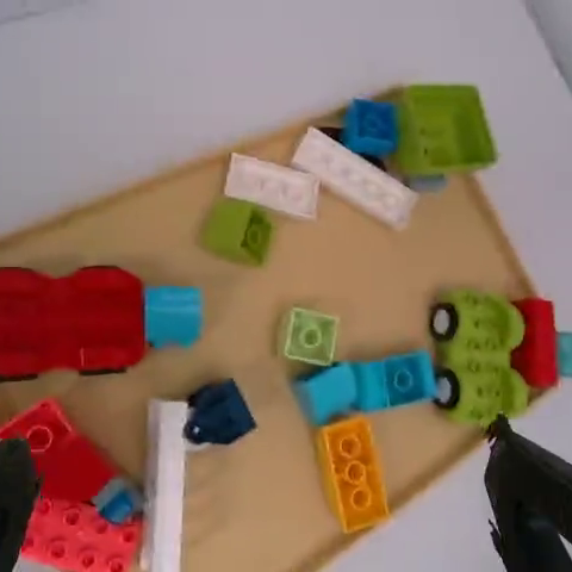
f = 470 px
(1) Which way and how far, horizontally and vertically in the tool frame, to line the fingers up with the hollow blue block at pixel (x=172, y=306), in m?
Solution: left by 0.051 m and down by 0.053 m
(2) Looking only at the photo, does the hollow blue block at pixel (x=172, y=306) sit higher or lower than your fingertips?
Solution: higher
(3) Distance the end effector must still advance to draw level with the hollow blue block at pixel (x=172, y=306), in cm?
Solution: around 16.5 cm
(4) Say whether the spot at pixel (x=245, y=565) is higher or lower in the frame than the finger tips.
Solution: lower
